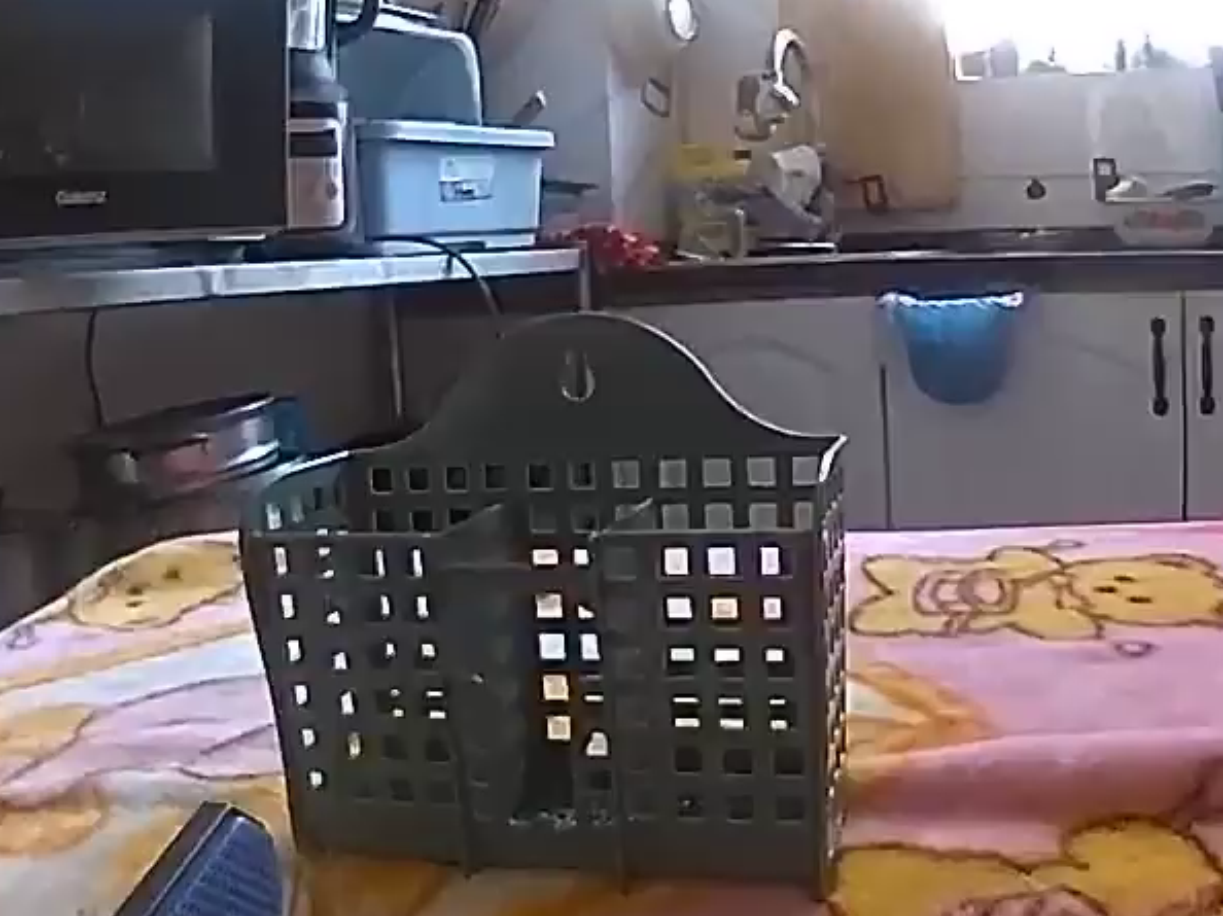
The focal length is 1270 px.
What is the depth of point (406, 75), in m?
1.734
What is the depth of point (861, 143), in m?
2.157
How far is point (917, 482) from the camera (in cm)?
170.7
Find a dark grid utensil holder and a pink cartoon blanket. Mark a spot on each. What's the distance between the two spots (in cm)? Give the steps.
Dark grid utensil holder: at (540, 715), depth ≈ 35.7 cm
Pink cartoon blanket: at (1112, 742), depth ≈ 40.4 cm
Difference in the image plane ≈ 18.0 cm
Depth difference = 40.4 - 35.7 = 4.7 cm
Total distance = √(difference in the image plane² + depth difference²) = √(18.0² + 4.7²) = 18.6 cm
